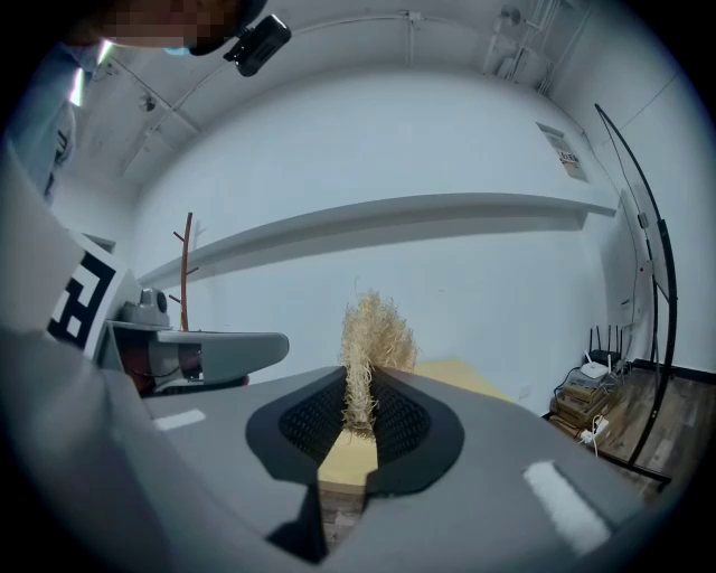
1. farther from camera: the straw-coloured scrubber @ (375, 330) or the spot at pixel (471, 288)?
spot at pixel (471, 288)
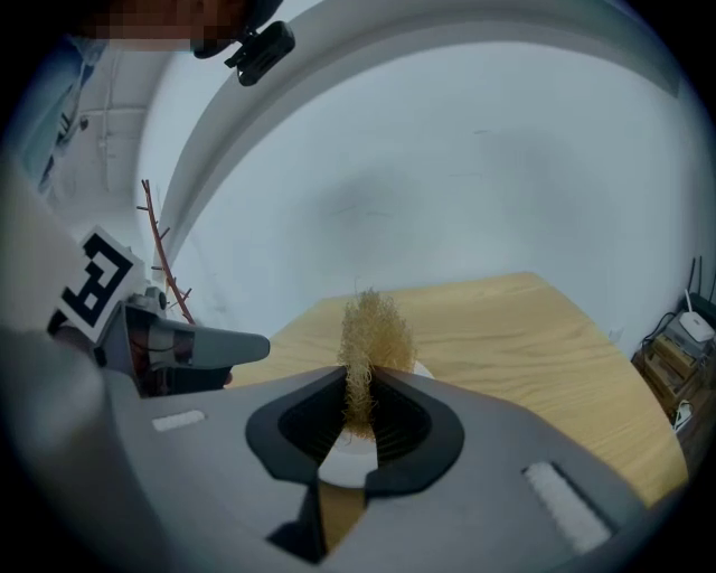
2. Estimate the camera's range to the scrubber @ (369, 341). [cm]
10.5
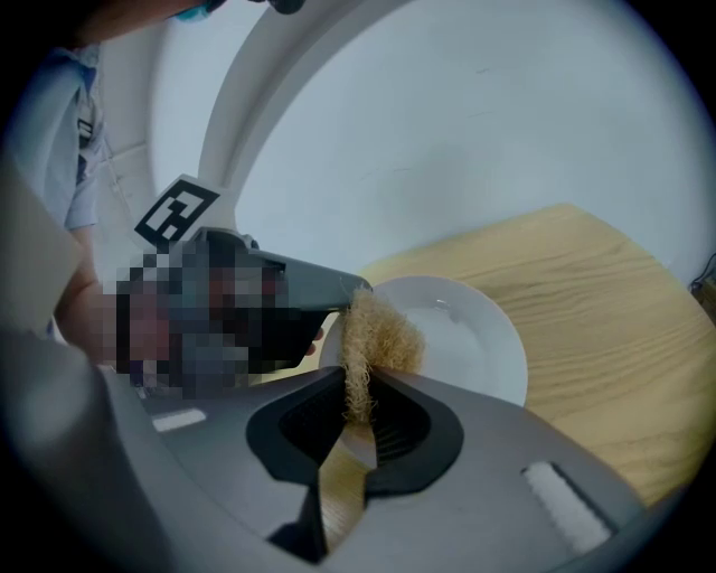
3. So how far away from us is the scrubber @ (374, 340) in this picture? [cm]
11.0
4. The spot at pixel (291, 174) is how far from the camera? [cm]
49.7
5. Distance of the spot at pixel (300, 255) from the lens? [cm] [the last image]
71.4
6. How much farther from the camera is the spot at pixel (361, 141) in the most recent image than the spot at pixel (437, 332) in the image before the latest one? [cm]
12.7
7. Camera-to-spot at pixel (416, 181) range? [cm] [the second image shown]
32.4
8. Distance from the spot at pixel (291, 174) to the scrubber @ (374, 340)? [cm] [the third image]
61.7
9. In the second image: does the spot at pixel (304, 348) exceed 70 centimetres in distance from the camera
no
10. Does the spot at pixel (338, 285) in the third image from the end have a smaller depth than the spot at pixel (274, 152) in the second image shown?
no
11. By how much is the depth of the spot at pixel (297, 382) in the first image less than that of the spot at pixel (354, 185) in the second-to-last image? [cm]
29.6
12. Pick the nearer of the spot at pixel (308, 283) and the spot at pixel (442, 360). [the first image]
spot at pixel (442, 360)
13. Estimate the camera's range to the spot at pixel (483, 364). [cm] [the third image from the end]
68.4
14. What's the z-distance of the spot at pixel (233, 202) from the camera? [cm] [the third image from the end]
80.0
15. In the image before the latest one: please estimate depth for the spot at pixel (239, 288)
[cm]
72.9
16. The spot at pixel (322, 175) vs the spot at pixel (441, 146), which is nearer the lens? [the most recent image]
spot at pixel (441, 146)
